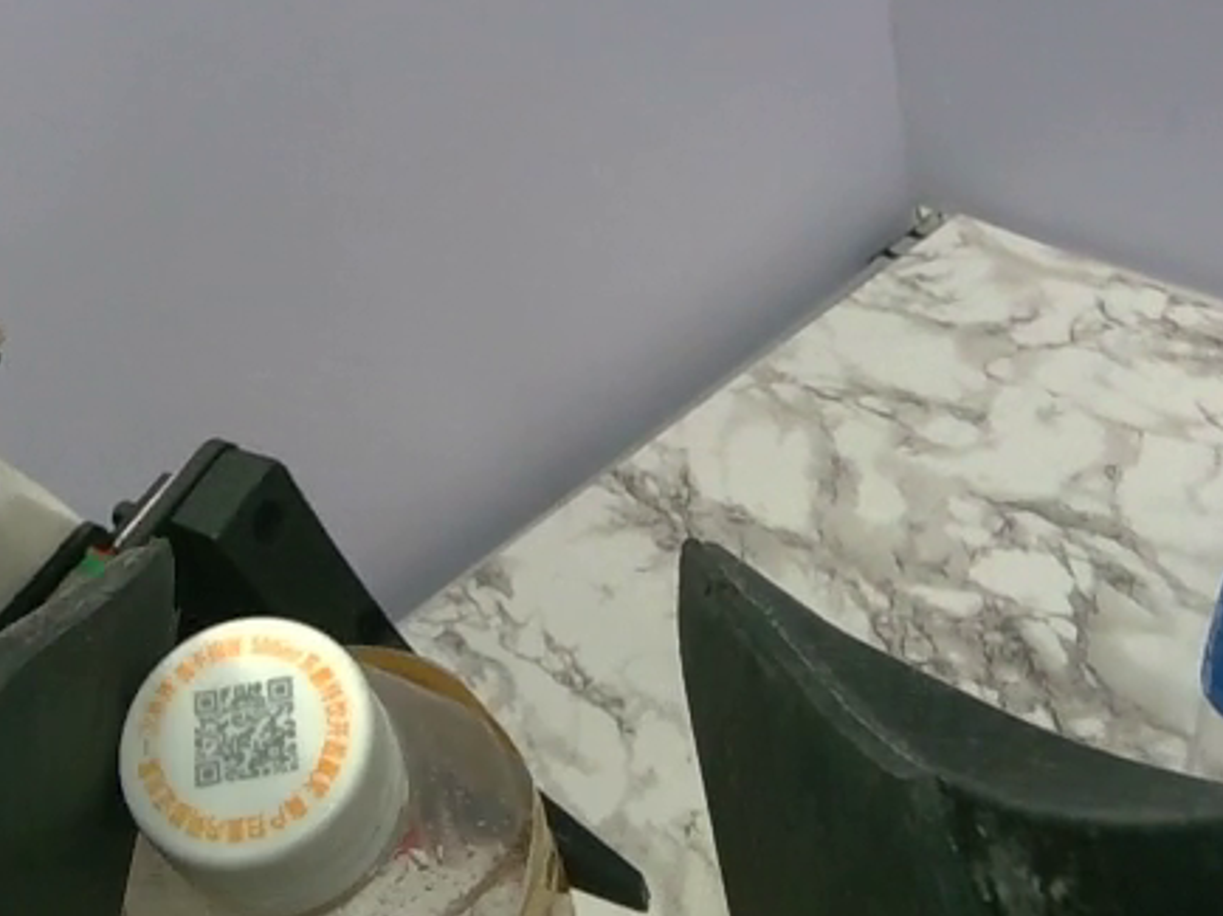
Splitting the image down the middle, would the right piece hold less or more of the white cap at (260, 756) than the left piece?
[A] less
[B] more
A

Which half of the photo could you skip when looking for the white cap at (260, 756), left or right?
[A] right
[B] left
A

